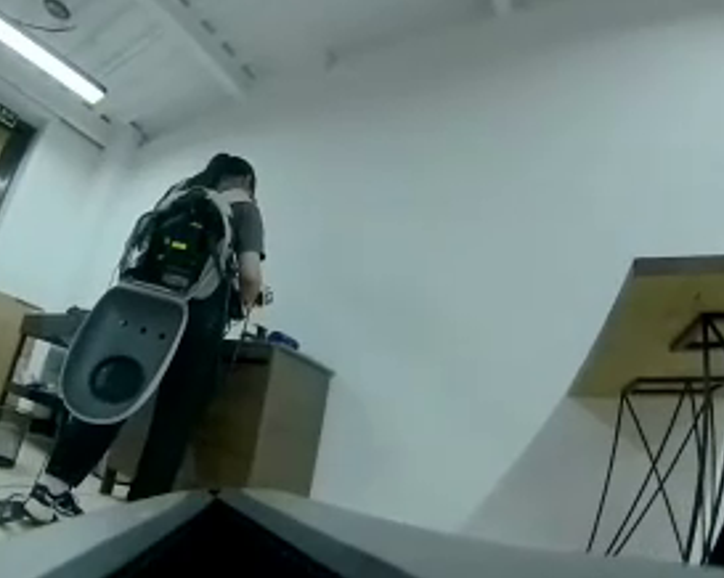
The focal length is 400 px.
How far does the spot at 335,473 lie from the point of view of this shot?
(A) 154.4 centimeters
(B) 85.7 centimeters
A
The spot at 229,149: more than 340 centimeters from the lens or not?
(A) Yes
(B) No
B
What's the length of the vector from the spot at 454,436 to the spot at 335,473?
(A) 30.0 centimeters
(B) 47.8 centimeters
B
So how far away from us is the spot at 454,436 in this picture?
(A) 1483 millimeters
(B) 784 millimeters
A
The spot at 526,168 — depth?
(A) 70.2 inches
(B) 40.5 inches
A
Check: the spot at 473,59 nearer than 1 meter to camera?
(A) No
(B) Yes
A
